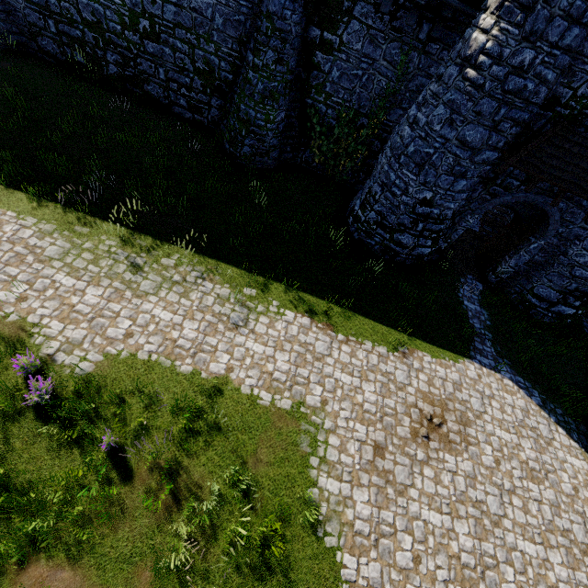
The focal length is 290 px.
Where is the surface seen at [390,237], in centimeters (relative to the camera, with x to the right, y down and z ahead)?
(407, -237, 1234)

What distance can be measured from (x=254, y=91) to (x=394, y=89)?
5672 mm

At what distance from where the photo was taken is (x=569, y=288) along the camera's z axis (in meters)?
12.8

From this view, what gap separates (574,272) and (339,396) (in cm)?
1171

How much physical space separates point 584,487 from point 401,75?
1557cm

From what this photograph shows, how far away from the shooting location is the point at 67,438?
20.1ft

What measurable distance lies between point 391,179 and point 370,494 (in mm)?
10160

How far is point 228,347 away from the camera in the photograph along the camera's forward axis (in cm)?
834

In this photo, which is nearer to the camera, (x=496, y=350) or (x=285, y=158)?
(x=496, y=350)

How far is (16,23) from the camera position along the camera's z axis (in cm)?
1330

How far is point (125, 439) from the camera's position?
641 centimetres

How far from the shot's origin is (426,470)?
794cm

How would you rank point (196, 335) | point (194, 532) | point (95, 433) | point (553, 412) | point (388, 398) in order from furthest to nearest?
1. point (553, 412)
2. point (388, 398)
3. point (196, 335)
4. point (95, 433)
5. point (194, 532)

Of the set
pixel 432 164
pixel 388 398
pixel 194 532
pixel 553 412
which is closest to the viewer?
pixel 194 532

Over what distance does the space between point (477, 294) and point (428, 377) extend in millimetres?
6197

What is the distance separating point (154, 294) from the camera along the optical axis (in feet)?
28.4

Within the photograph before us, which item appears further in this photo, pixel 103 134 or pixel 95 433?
pixel 103 134

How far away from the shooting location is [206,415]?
23.1ft

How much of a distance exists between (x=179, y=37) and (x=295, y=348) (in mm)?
13748

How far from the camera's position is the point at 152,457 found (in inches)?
247

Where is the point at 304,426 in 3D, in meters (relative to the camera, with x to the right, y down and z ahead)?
(0.28, 3.46, 7.67)

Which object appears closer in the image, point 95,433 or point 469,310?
point 95,433

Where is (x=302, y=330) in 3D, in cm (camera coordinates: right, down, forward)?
(28, 115, 934)
